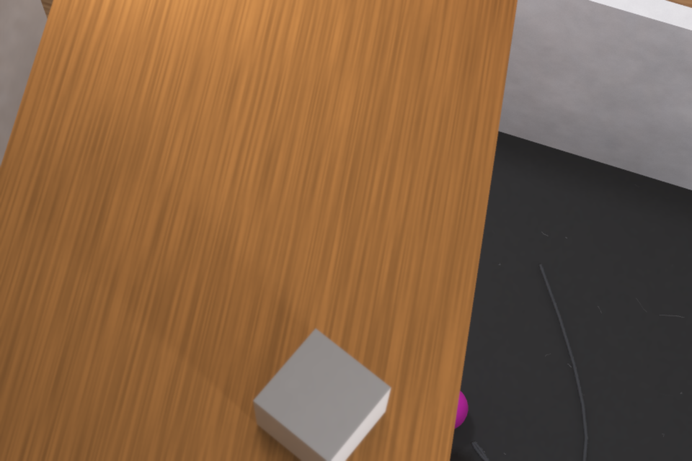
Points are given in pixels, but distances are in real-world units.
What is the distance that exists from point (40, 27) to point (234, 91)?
0.913m

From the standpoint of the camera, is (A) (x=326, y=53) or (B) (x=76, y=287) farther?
(A) (x=326, y=53)

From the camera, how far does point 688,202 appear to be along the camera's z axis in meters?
1.182

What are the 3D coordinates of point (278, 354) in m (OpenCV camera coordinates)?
(-0.024, 0.045, 0.444)

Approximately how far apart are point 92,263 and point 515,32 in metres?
0.660

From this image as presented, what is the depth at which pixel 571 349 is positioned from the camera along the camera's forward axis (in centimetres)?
112.0

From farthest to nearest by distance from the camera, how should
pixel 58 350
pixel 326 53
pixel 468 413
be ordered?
pixel 468 413 > pixel 326 53 > pixel 58 350

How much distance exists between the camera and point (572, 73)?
1073 millimetres

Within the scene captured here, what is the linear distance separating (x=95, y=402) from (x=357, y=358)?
0.094m

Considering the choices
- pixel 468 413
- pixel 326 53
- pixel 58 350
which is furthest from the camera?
pixel 468 413

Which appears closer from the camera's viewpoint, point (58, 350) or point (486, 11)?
point (58, 350)

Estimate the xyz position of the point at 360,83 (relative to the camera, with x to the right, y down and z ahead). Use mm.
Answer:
(6, -58, 488)

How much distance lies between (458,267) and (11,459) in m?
0.173

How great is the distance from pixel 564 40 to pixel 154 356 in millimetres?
672

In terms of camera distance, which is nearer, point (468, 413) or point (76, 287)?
point (76, 287)

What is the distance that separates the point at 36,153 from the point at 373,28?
0.142 m

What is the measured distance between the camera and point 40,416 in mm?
433

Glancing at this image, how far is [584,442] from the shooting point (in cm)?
108.7

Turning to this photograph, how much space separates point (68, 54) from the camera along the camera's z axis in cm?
48.9

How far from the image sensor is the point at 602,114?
111.8 centimetres

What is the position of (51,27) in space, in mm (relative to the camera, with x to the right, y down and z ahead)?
(-117, -81, 493)

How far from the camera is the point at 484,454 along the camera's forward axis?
1.080m

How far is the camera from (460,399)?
106.6 cm
